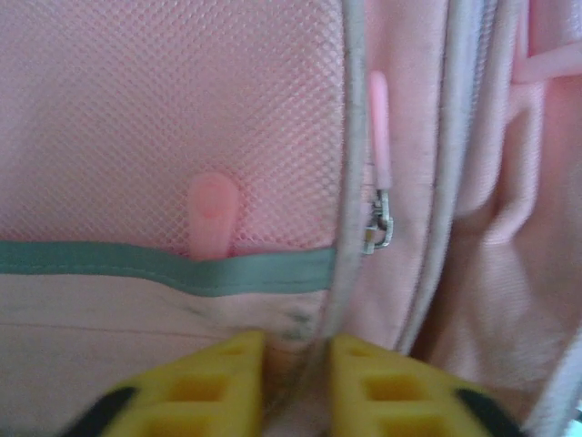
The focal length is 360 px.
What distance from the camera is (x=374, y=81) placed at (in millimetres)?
86

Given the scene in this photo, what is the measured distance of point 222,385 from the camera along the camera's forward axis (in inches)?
2.75

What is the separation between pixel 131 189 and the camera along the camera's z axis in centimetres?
8.8

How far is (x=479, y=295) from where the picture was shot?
0.307ft

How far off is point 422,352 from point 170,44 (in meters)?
0.104

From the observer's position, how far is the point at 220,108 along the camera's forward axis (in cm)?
8.3

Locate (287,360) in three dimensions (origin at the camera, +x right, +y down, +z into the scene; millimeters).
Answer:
(0, 34, 87)

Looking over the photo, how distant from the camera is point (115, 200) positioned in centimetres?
8.9

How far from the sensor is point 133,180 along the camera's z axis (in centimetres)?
8.8

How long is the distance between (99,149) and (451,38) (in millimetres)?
88

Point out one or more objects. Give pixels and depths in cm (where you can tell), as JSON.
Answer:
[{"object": "student bag", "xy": [136, 109], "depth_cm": 8.5}, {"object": "grey-green band", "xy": [164, 264]}]

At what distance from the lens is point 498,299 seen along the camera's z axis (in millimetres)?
92

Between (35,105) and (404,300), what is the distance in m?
0.105

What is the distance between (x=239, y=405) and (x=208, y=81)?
0.222ft

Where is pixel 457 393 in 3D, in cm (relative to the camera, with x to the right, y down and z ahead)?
(3.0, 3.1, 6.3)
